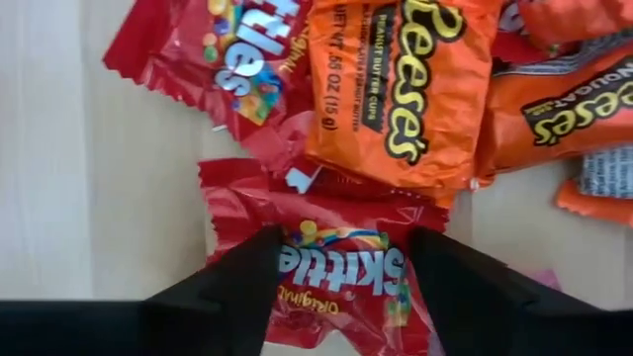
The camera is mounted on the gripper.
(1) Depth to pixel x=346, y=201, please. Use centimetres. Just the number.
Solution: 10
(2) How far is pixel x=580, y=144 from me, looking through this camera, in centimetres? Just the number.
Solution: 8
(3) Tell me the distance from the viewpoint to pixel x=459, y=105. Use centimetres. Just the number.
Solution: 8
